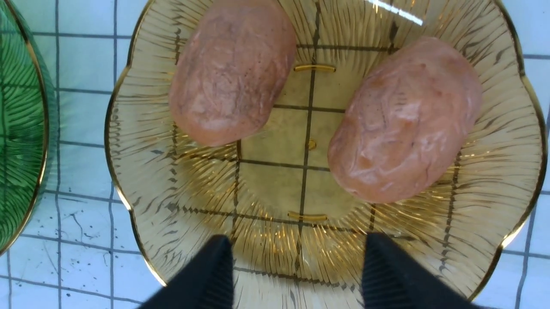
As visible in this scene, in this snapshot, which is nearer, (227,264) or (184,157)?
(227,264)

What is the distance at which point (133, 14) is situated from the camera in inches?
11.19

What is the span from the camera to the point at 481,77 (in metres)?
0.227

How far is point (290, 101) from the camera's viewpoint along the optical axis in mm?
270

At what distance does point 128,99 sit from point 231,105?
87 mm

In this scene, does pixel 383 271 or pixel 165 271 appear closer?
pixel 383 271

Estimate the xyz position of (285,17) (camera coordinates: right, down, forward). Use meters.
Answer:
(0.001, -0.082, 0.222)

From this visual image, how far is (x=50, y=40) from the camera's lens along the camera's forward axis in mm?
300

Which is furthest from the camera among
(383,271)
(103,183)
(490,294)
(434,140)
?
(103,183)

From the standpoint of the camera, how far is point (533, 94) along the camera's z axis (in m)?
0.207

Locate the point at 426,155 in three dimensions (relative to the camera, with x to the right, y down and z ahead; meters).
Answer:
(0.072, -0.003, 0.195)

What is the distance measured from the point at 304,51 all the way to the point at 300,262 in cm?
14.8

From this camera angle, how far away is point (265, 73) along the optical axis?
214mm

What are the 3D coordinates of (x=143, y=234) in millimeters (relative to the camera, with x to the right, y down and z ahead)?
(-95, 50, 267)

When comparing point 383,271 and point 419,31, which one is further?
point 419,31

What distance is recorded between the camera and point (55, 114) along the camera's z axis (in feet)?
0.896

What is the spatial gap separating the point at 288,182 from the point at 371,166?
0.087 m

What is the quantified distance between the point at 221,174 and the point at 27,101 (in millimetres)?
162

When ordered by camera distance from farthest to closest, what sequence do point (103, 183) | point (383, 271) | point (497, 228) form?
point (103, 183)
point (497, 228)
point (383, 271)

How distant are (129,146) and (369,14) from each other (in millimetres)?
180

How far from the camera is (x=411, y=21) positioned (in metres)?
0.240

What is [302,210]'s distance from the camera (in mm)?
278

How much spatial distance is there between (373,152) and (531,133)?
0.088 meters
